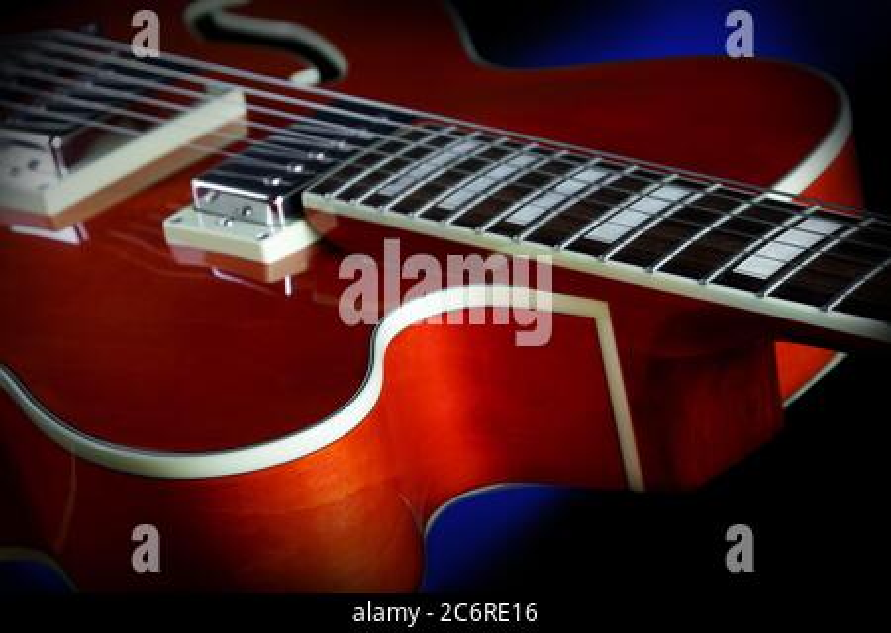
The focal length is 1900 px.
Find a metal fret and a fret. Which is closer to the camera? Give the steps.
Metal fret: at (418, 163), depth ~ 71.2 cm
Fret: at (723, 238), depth ~ 63.9 cm
Depths: 63.9 < 71.2
Closer to the camera: fret
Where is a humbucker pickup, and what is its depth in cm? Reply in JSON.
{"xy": [270, 188], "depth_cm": 71.0}
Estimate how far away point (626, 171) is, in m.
0.683
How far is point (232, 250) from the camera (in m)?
0.707
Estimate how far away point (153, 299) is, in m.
0.689
